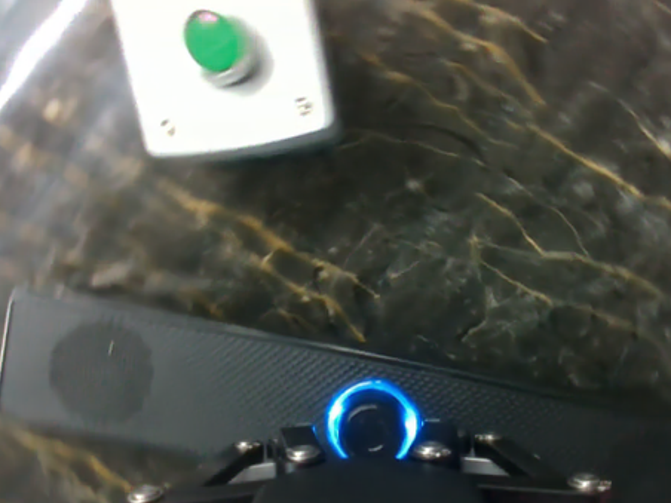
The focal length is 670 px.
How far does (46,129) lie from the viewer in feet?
1.111

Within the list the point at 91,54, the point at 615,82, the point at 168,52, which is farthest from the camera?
the point at 91,54

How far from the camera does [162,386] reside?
28.3cm

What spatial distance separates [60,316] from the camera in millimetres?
285

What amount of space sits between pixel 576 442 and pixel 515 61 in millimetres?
176

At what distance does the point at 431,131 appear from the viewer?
1.056 ft

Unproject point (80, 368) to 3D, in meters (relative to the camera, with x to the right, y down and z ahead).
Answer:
(-0.105, 0.048, 0.286)

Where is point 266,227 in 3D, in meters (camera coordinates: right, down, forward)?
(-0.034, -0.012, 0.332)

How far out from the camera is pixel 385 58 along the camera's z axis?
12.66 inches

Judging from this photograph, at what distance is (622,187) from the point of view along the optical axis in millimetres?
315

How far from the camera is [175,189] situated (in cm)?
33.5

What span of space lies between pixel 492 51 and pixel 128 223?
196 mm

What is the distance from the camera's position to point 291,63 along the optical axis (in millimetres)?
254

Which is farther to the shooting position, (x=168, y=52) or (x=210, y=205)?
(x=210, y=205)

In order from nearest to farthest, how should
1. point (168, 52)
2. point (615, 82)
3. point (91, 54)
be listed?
1. point (168, 52)
2. point (615, 82)
3. point (91, 54)

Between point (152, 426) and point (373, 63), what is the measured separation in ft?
0.631

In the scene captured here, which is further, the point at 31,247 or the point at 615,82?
the point at 31,247

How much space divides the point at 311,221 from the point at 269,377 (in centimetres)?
8.6

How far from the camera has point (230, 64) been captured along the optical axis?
0.243 meters

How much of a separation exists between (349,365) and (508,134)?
5.37 inches

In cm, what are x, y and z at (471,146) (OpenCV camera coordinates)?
(6.6, -5.1, 32.0)

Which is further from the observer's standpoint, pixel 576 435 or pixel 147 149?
pixel 147 149

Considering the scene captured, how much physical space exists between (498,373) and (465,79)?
0.472ft
